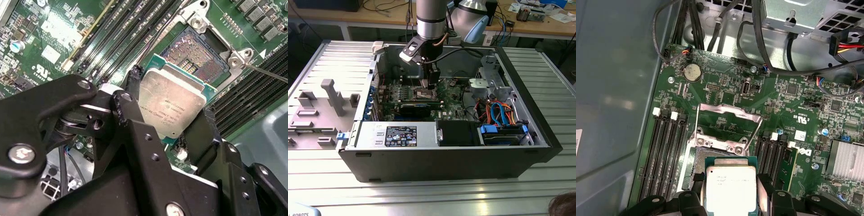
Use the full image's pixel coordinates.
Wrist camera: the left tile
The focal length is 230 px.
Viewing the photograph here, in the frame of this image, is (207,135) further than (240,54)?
No

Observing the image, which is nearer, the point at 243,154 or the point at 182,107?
the point at 182,107

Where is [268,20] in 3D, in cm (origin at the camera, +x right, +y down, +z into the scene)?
(9.5, -6.6, 17.3)

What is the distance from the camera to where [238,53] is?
0.626 ft

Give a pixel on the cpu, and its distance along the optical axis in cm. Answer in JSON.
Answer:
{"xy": [174, 104], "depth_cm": 14.3}

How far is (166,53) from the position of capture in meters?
0.194

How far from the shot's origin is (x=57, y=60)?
20.6 cm

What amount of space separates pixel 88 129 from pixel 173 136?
0.212 feet

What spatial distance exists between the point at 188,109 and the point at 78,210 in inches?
3.92

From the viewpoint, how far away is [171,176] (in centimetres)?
7.5

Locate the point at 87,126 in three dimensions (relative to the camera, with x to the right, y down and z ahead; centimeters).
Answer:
(-2.6, 0.9, 11.0)

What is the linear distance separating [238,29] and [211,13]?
0.085ft

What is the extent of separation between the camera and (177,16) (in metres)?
0.180

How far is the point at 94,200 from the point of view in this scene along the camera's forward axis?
63mm

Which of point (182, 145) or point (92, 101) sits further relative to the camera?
point (182, 145)

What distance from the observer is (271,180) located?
0.106 m

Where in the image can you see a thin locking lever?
[281, 79]

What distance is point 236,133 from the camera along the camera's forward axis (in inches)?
9.04
